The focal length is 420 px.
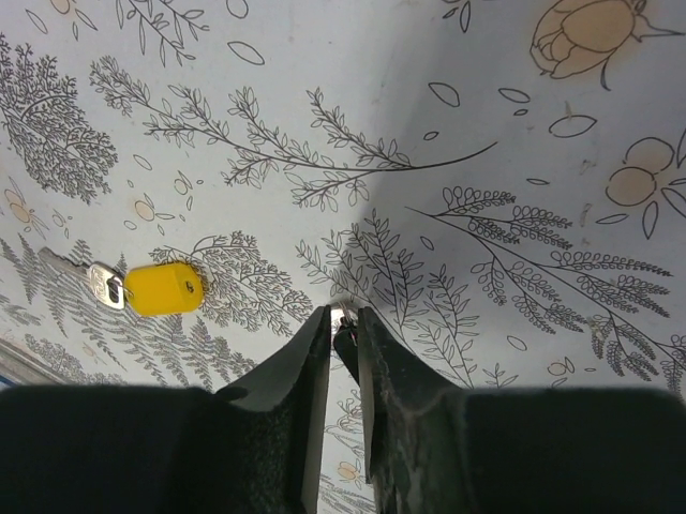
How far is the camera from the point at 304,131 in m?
0.123

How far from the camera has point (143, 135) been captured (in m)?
0.145

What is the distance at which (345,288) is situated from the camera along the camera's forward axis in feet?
0.503

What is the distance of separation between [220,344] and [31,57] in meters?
0.134

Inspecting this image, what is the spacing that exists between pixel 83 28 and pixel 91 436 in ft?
0.472

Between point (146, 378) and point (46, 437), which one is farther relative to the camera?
point (146, 378)

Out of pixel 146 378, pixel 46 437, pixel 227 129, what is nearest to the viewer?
pixel 46 437

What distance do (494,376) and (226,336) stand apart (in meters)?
0.119

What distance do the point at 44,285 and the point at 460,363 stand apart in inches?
8.81

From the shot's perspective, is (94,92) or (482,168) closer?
(482,168)

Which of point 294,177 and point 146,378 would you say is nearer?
point 294,177

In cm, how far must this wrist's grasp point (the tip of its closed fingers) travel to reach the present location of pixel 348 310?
1.0

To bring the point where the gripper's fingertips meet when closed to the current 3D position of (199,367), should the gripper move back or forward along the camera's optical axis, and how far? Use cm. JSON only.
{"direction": "forward", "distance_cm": 7.2}

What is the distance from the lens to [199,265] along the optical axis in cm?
17.4

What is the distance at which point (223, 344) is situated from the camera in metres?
0.201

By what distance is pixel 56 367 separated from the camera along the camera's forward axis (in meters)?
0.292

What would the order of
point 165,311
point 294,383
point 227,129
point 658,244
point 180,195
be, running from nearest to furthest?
point 294,383 < point 658,244 < point 227,129 < point 180,195 < point 165,311

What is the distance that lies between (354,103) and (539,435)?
10.0 cm

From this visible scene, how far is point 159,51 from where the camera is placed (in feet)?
0.409

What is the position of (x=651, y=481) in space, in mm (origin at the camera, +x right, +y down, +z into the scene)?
(22, 16, 30)

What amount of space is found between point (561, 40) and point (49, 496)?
0.112m

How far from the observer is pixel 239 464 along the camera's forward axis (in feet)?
0.140

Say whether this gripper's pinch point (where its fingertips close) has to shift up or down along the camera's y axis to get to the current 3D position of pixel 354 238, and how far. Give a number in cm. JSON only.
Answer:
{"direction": "up", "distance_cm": 2.6}

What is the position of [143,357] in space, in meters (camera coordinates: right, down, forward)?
(-0.116, 0.054, 0.237)

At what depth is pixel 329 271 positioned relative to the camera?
0.151 metres

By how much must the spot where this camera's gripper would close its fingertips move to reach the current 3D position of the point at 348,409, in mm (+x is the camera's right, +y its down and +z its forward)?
(2, 51, 47)

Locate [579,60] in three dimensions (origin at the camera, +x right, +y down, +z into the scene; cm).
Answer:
(5.1, -4.4, 9.1)
